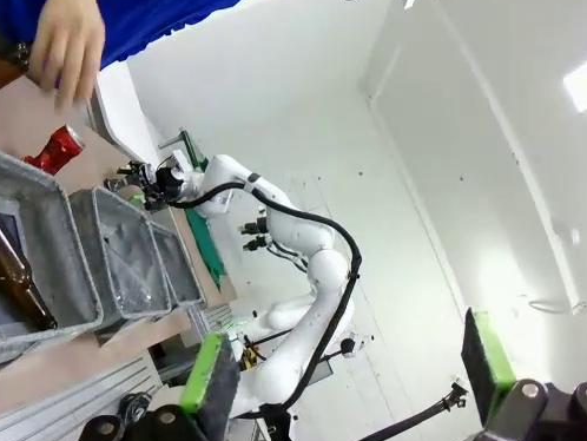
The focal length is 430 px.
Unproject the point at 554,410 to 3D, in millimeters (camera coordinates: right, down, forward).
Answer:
(66, 47, 85)

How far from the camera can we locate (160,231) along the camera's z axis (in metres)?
1.141

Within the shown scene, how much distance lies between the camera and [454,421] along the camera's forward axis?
3.639 meters

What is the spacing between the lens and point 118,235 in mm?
872

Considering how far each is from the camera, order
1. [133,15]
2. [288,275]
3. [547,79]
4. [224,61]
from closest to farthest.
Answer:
[133,15]
[547,79]
[224,61]
[288,275]

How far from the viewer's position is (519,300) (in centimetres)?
271.7

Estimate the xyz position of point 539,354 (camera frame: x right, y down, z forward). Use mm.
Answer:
(1778, 957, 2624)

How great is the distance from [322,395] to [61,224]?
3572mm

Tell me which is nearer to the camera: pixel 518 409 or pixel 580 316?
pixel 518 409

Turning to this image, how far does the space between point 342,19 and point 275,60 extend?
0.583m

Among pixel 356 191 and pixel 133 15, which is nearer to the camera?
pixel 133 15

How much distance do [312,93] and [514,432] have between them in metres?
3.858

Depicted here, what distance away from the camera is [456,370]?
368.1 cm

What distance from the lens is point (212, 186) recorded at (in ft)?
3.876

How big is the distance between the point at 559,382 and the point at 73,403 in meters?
2.966

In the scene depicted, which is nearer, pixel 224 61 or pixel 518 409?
pixel 518 409

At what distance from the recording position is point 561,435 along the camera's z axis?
3.23 inches

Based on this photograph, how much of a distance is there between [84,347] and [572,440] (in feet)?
2.215

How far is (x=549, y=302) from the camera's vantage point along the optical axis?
2344mm

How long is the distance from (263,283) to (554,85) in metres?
2.859

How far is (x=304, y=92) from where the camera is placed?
11.973 feet

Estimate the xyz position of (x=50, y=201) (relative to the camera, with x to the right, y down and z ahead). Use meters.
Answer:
(-0.352, -0.028, 0.550)

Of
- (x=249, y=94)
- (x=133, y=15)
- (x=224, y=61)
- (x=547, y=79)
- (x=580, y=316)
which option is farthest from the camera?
(x=249, y=94)
